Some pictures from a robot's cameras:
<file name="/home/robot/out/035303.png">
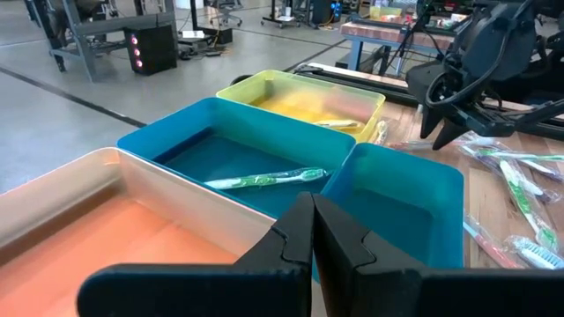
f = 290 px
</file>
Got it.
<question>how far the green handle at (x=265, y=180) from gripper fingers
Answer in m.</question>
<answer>0.281</answer>
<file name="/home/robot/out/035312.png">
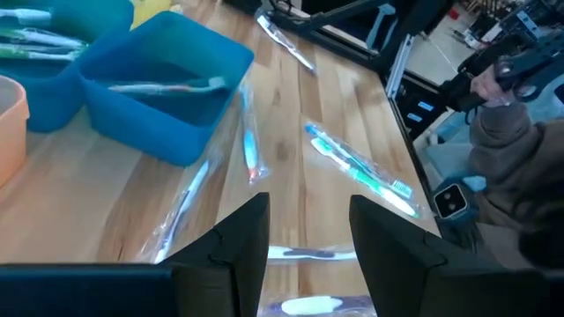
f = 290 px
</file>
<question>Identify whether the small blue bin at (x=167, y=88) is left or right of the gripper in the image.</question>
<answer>left</answer>
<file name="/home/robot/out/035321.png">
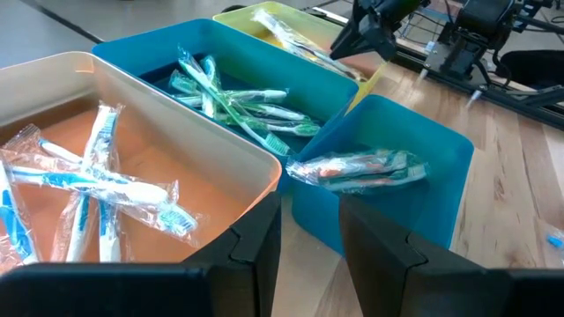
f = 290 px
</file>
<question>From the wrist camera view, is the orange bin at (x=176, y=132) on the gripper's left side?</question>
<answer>yes</answer>
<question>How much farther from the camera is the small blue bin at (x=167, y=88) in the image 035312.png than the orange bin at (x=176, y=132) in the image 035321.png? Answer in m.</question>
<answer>0.050</answer>
